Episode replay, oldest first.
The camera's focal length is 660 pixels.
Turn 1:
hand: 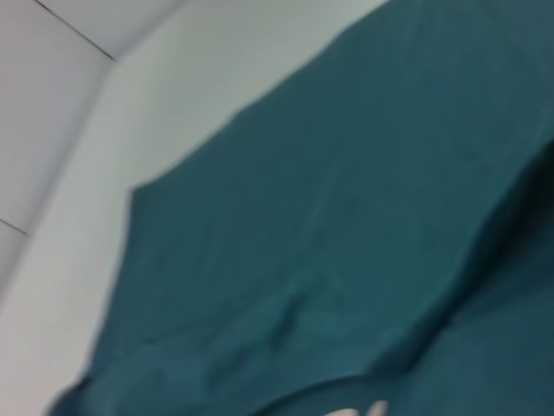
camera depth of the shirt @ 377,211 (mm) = 443
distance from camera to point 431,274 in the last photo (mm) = 376
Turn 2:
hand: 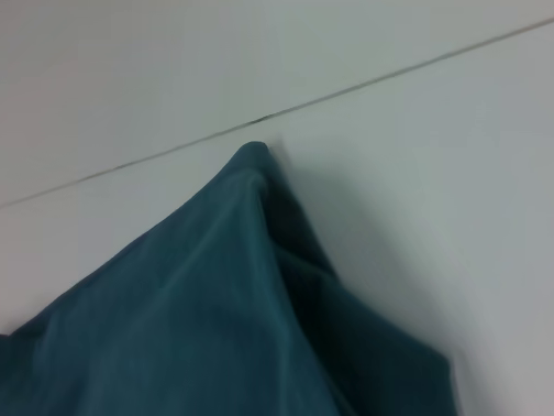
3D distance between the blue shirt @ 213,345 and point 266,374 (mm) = 33
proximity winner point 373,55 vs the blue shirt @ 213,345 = blue shirt @ 213,345
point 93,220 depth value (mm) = 442
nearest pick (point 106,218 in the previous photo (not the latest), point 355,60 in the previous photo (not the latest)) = point 355,60 in the previous photo (not the latest)
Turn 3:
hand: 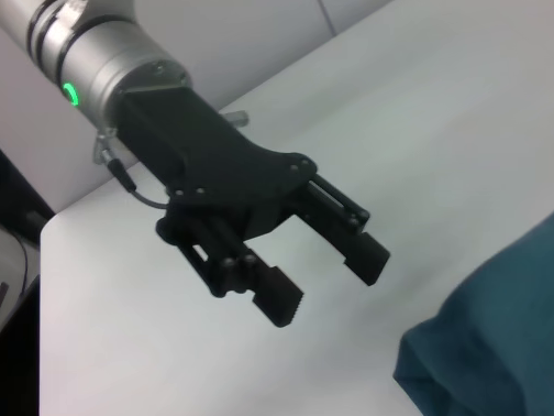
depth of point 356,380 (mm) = 381
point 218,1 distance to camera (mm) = 756
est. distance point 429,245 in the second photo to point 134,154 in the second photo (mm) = 222
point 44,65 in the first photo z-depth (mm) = 1129
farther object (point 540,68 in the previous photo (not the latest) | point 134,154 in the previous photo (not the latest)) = point 134,154 in the previous photo (not the latest)
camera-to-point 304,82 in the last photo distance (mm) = 738
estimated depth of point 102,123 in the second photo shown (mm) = 477
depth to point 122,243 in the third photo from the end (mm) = 745
